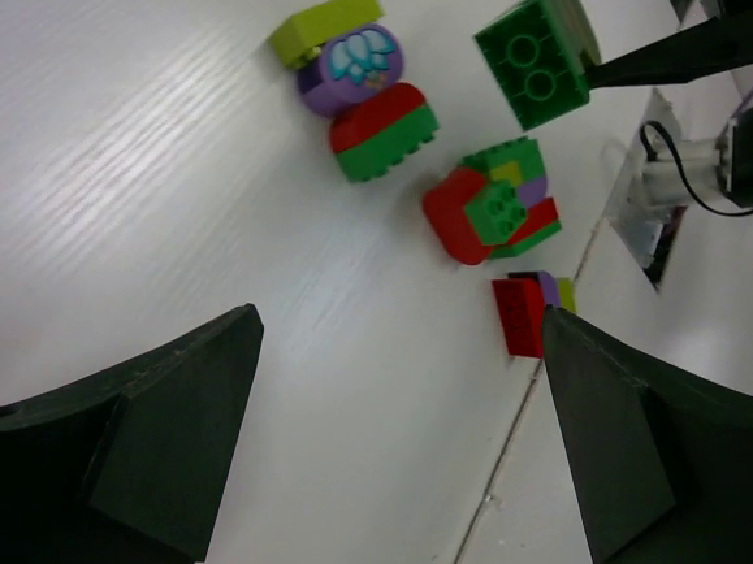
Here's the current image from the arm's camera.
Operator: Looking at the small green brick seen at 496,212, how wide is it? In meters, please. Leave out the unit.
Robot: 0.035
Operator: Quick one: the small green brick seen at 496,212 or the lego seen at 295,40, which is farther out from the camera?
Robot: small green brick
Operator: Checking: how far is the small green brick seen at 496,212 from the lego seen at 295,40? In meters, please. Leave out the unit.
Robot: 0.154
